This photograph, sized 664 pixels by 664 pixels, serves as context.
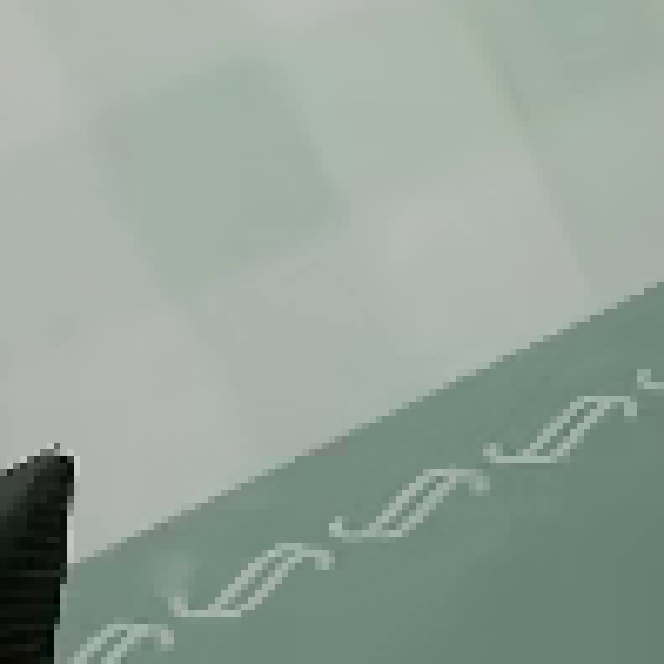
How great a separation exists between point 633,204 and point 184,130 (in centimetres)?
9.1

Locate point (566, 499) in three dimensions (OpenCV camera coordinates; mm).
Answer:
(47, 34, 322)

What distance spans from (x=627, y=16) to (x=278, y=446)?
0.366ft

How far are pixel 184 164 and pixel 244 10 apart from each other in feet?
0.107

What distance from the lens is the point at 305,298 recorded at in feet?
1.037

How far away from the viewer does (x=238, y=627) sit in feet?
1.034

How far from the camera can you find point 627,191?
0.323 m

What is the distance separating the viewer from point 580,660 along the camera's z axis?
1.057ft

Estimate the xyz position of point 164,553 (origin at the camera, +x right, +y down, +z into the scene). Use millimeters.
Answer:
(-32, 43, 314)

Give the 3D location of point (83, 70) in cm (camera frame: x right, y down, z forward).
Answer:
(-4.8, -5.0, 31.1)

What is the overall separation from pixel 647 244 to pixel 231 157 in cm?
8.5

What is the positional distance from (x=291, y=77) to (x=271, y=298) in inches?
1.72

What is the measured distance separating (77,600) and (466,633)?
0.249 ft

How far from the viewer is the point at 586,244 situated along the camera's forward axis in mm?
322

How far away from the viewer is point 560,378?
12.66 inches

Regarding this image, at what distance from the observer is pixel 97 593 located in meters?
0.312

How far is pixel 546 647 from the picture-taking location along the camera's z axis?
32.2cm

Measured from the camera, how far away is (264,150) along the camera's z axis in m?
0.315
